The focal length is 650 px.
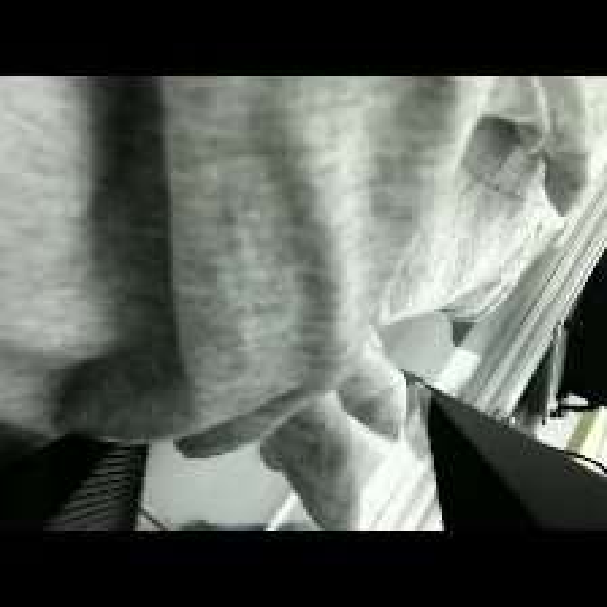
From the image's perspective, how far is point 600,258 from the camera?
0.52 metres

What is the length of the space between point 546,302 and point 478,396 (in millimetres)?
111

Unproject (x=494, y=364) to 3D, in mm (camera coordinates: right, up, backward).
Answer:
(138, -33, -424)

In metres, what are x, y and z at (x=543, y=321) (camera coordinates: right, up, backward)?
(0.193, -0.005, -0.482)

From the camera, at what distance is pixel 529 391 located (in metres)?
0.50

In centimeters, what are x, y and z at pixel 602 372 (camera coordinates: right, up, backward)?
(26.6, -4.9, -54.1)

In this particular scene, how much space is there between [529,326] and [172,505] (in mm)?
345

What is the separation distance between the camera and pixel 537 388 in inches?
20.43

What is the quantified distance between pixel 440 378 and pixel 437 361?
0.047 ft

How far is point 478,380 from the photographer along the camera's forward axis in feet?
1.34

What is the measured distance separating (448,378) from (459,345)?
19mm

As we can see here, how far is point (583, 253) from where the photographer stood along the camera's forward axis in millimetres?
511

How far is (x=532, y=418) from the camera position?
0.55 m

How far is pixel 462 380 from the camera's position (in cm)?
38.3

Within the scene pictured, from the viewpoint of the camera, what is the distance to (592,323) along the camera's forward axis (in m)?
0.52

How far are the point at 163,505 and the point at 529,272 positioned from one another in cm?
31.1

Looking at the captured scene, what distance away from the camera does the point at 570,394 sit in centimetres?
59.8
